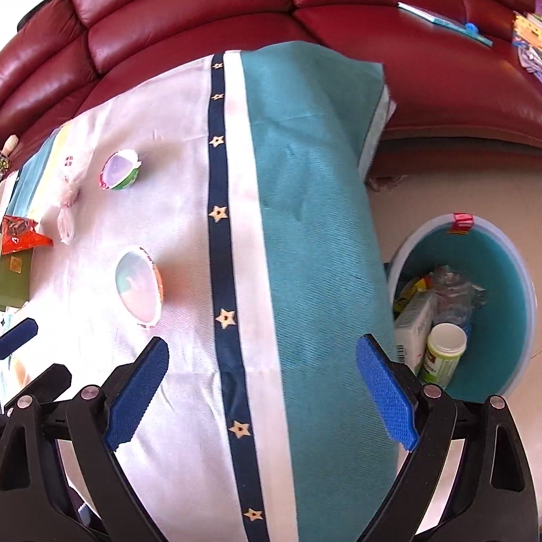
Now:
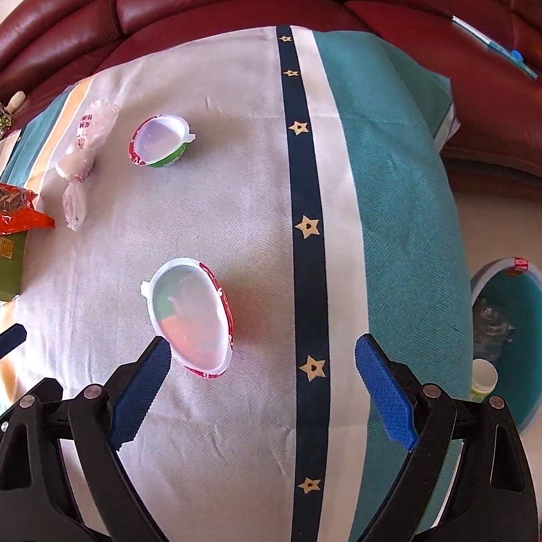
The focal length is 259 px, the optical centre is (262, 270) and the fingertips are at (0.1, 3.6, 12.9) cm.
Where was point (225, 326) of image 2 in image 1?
[157, 290]
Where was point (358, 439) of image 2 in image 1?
[274, 379]
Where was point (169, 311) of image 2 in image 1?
[127, 287]
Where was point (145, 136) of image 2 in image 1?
[111, 167]
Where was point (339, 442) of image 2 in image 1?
[257, 383]
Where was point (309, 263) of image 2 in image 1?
[219, 239]
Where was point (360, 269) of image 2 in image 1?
[259, 237]
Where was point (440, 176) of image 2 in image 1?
[338, 151]
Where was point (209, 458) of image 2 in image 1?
[159, 405]
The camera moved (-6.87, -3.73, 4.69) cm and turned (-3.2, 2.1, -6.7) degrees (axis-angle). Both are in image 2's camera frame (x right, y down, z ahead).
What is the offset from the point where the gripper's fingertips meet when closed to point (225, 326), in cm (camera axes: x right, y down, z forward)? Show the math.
Same point in image 1: (157, 290)
Lens distortion: too large to triangulate
Depth by eye: about 13.7 cm
Right of the camera = (x - centre x) * depth / focal length = (225 - 262) * 13.7 / 259 = -2.0 cm
Down from the camera = (y - centre y) * depth / focal length = (326 - 270) * 13.7 / 259 = 3.0 cm
Offset = (right, down, depth) - fingertips = (-2.0, 3.0, 13.7) - (0.1, 3.6, 12.9) = (-2.1, -0.6, 0.8) cm
Would closing now pinch that exact spot? maybe
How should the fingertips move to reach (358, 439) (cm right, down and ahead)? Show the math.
Same point in image 1: (274, 379)
Lens distortion: too large to triangulate
Depth by eye: about 13.1 cm
Right of the camera: about 6.1 cm
Down from the camera: about 10.9 cm
Offset = (right, down, depth) - fingertips = (6.1, 10.9, 13.1) - (0.1, 3.6, 12.9) = (6.0, 7.3, 0.2) cm
Would closing now pinch that exact spot? no
